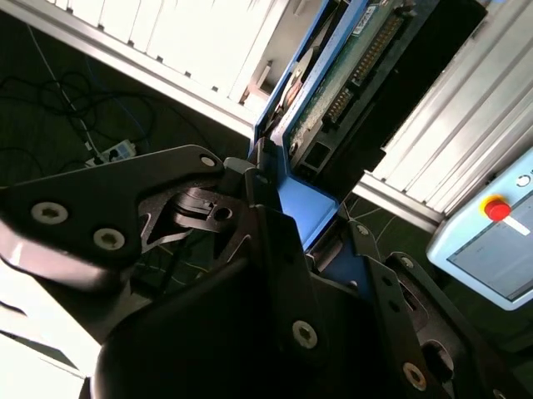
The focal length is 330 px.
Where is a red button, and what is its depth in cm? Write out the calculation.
Position in the image: (496, 209)
Opposite edges: (489, 202), (505, 218)
Apparent span = sqrt((505 - 489)**2 + (218 - 202)**2) = 23 px
Real span ~ 3.0 cm
Depth = focal length * real span / apparent span = 330 * 3.0 / 23 = 43.0 cm
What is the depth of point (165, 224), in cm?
10.5
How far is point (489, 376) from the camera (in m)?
0.09
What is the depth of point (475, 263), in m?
0.52
